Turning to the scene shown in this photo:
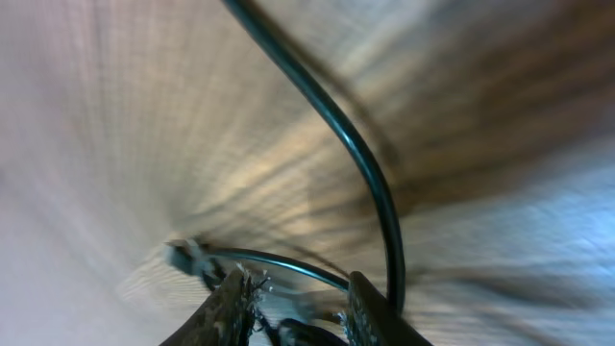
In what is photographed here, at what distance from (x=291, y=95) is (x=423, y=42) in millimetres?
42

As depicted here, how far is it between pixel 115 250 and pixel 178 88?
1.303ft

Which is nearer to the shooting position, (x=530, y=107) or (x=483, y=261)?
(x=530, y=107)

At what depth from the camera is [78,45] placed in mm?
158

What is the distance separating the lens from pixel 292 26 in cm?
8.3

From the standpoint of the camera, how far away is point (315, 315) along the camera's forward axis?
0.576ft

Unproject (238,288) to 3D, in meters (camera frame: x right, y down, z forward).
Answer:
(-0.017, 0.030, 0.079)

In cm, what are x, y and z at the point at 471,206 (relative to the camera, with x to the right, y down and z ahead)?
(4.4, 0.9, 8.3)

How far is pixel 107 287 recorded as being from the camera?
2.599 ft

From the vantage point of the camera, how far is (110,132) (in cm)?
19.7

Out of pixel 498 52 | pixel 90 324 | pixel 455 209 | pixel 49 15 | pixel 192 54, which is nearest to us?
pixel 498 52

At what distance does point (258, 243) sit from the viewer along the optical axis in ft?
0.543

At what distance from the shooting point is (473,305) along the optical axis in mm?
103

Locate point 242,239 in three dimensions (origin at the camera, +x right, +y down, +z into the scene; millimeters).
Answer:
(-35, 38, 174)

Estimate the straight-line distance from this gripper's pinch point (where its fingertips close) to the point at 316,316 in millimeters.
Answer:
94

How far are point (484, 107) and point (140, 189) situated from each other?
0.737ft

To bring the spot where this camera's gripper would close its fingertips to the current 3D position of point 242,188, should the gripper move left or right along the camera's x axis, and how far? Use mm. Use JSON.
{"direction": "left", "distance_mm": 28}

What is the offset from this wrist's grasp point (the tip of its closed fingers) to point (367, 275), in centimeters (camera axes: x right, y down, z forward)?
(2.6, 0.7, 3.2)

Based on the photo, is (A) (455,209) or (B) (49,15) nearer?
(A) (455,209)

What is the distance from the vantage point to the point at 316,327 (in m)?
0.173

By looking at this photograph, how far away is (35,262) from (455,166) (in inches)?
37.61

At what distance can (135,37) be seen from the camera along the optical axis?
0.414 feet

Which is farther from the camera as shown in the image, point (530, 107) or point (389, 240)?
point (389, 240)

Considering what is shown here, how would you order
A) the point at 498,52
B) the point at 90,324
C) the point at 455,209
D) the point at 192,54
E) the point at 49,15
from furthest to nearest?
the point at 90,324 → the point at 49,15 → the point at 192,54 → the point at 455,209 → the point at 498,52

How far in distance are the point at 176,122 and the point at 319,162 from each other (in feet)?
0.256

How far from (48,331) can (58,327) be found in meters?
0.017

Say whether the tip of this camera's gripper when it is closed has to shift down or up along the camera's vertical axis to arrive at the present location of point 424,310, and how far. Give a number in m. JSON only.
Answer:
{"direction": "down", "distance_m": 0.019}
